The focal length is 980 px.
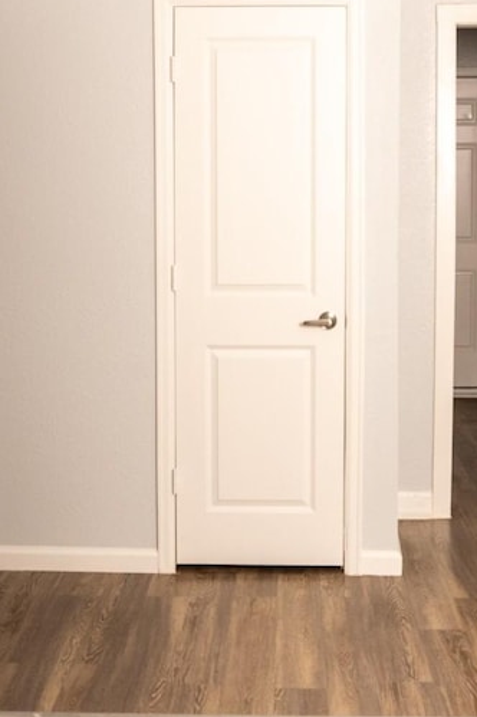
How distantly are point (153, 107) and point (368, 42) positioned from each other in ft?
2.67

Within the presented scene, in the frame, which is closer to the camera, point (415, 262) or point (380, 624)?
point (380, 624)

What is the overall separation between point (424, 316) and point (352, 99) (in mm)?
1150

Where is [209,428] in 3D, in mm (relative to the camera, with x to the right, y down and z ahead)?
(-108, 256, 3705)

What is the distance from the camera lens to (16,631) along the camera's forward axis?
10.9 ft

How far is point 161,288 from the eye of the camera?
359 cm

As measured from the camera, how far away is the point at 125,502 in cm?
375

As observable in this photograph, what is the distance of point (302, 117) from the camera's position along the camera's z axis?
346 cm

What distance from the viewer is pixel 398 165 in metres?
3.85

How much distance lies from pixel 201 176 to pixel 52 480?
4.16ft

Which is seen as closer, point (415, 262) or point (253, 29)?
point (253, 29)

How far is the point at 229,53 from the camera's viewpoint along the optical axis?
344 centimetres

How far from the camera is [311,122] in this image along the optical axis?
136 inches

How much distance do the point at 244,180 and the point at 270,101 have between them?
30cm

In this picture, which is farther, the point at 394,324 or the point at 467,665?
the point at 394,324

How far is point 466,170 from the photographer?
20.5 feet

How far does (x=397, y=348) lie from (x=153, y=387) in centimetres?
93

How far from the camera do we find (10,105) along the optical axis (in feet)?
11.6

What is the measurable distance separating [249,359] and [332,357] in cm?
31

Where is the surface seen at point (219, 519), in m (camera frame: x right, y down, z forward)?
(-0.07, 0.59, 3.75)

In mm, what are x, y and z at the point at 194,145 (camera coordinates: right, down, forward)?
(-160, -772, 3502)
